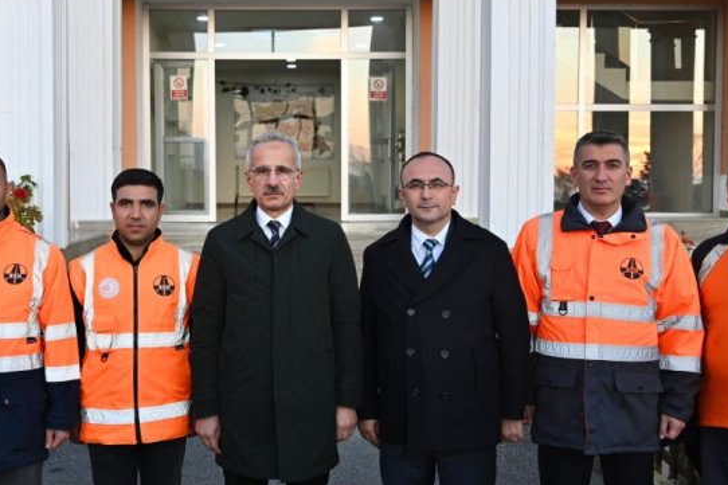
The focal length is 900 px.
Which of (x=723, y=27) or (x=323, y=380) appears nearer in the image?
(x=323, y=380)

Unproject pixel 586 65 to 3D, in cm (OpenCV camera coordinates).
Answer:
(330, -264, 1353)

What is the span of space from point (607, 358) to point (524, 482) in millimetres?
2401

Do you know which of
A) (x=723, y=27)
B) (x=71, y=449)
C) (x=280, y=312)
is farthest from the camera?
(x=723, y=27)

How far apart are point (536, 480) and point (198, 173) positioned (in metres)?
9.01

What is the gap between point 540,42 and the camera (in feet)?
30.3

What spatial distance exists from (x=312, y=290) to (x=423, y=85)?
959 cm

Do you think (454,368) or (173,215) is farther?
(173,215)

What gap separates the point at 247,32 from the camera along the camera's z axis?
13466 millimetres

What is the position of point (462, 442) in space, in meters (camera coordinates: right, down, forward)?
(0.39, 0.79, 3.61)

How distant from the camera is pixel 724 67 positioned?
13531 mm

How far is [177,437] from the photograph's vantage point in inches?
148

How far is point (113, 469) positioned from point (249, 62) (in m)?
11.1

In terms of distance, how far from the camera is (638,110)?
1368 centimetres

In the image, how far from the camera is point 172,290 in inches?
147

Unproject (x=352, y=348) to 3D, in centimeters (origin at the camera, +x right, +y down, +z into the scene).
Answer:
(-5, 42, 359)

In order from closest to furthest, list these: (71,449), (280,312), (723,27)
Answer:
(280,312) → (71,449) → (723,27)

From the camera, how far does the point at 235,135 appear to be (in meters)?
15.0

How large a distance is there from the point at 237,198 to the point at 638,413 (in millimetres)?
12148

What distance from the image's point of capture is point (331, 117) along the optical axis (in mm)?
15259

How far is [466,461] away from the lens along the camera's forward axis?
366 cm

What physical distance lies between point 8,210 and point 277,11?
403 inches
